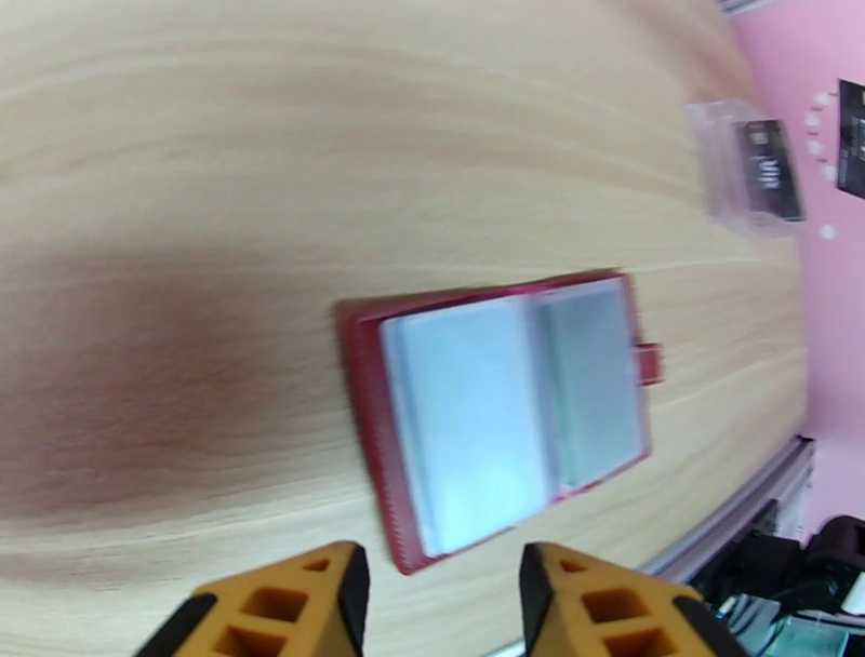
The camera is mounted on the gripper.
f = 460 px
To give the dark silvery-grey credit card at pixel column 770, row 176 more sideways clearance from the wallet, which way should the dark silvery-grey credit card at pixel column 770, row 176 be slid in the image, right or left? right
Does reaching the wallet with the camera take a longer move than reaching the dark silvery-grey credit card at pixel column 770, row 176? no
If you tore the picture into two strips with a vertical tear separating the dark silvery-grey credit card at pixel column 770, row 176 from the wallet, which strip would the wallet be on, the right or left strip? left
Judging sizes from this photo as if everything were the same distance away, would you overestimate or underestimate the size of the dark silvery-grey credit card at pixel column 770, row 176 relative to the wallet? underestimate
